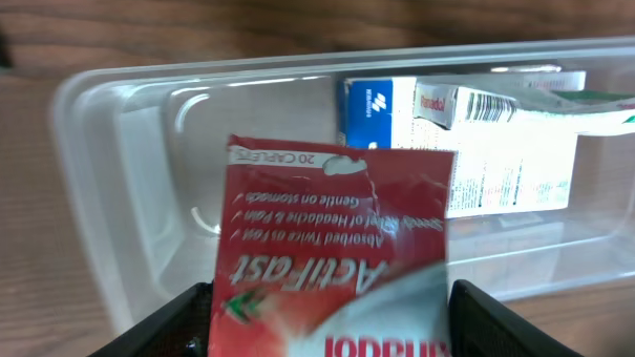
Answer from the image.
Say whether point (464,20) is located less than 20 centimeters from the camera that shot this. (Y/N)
N

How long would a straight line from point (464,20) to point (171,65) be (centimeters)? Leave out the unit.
20.2

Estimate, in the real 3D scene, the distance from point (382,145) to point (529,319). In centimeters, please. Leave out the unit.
25.7

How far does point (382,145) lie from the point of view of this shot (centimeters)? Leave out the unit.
22.2

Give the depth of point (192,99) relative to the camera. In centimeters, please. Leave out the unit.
22.5

